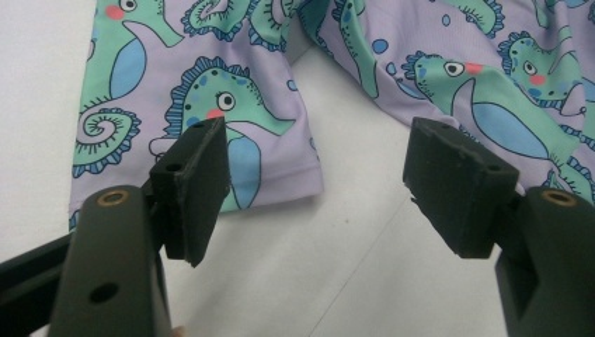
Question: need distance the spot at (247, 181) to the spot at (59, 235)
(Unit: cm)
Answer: distance from the spot at (247, 181) to the spot at (59, 235) is roughly 8 cm

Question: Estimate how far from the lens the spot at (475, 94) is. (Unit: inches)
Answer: From where the picture was taken, the spot at (475, 94) is about 6 in away.

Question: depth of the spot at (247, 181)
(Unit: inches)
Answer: In camera coordinates, the spot at (247, 181) has a depth of 5 in.

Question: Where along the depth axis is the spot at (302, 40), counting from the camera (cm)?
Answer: From where the picture was taken, the spot at (302, 40) is about 18 cm away.

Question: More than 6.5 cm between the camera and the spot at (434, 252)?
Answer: Yes.

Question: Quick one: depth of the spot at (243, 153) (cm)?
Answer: The spot at (243, 153) is at a depth of 13 cm.

